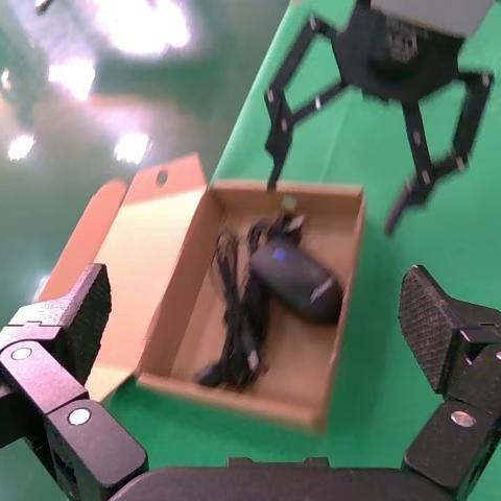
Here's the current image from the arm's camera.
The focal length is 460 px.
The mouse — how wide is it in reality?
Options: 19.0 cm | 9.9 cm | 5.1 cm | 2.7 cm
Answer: 5.1 cm
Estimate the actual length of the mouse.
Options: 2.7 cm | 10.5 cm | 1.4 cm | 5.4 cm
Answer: 10.5 cm
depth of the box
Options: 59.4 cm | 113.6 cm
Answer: 59.4 cm
